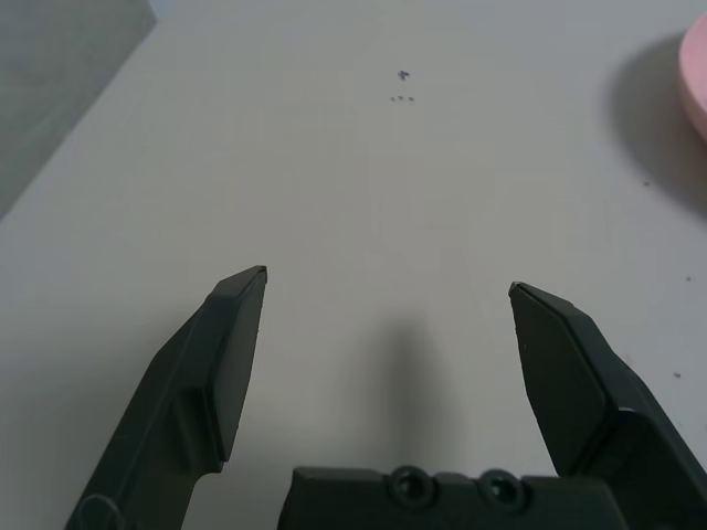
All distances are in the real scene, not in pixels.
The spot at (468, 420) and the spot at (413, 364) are 2.9 centimeters apart.
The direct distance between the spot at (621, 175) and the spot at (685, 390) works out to 9.7 centimeters.
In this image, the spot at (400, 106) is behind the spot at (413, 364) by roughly 6.3 centimeters.
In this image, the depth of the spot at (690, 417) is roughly 15.3 centimeters.
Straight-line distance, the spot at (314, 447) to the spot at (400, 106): 17.6 centimeters.
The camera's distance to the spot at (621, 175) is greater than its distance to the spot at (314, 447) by 3.7 centimeters.
